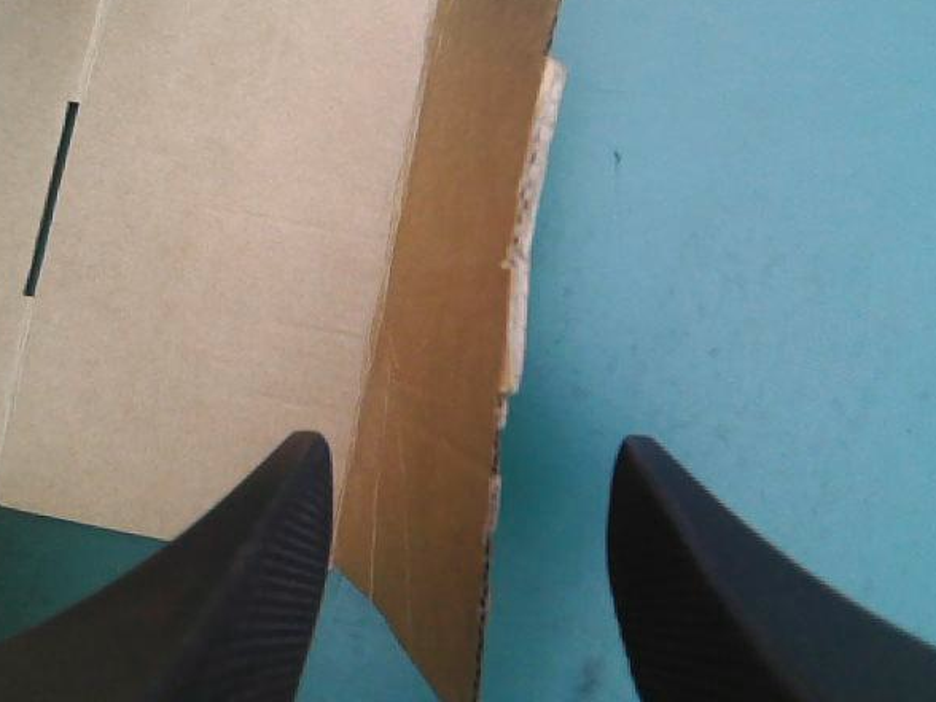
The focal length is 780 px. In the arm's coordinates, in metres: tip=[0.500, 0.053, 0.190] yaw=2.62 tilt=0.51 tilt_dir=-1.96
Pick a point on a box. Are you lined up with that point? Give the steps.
Box: at (225, 257)
Going straight down, the gripper lands at: (474, 480)
Error right in the picture ~ -0.080 m
Error up in the picture ~ 0.055 m
Picture right, in the arm's axes = (cos(yaw), sin(yaw)) = (cos(2.62), sin(2.62)) = (-0.867, 0.498)
Picture up, in the arm's axes = (-sin(yaw), cos(yaw)) = (-0.498, -0.867)
Move = error right * picture right + error up * picture up = -0.080 * (-0.867, 0.498) + 0.055 * (-0.498, -0.867) = (0.042, -0.088) m
New position = tip + move = (0.500, 0.053) + (0.042, -0.088) = (0.542, -0.035) m
Distance to move = sqrt(0.042**2 + (-0.088)**2) = 0.098 m
Lined up (within 0.02 m)? 0.098 >= 0.02, so no
